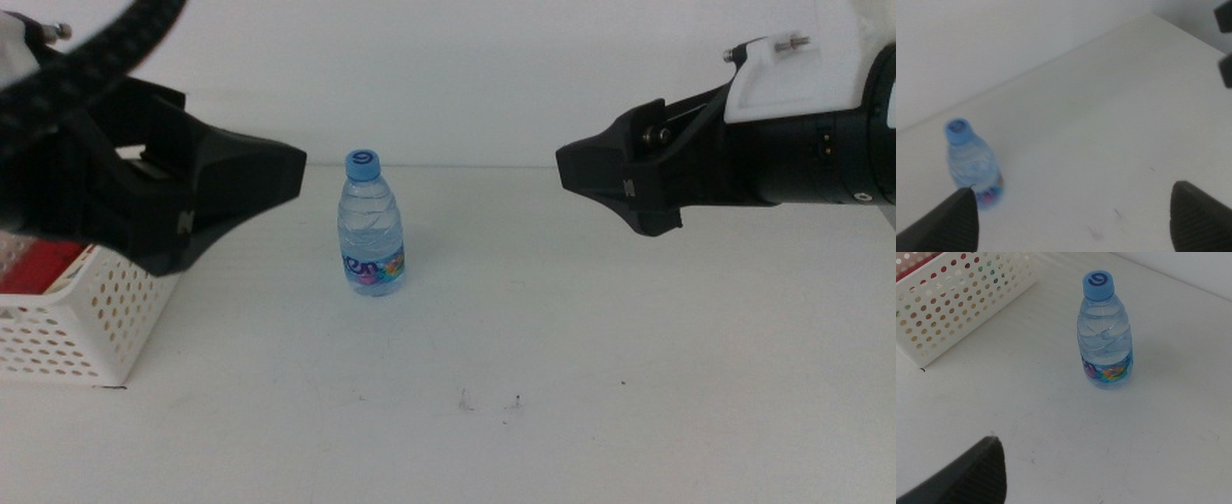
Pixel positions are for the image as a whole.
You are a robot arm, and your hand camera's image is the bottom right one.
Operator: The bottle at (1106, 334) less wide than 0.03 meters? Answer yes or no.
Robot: No
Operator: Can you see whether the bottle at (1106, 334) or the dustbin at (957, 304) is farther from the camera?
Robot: The dustbin
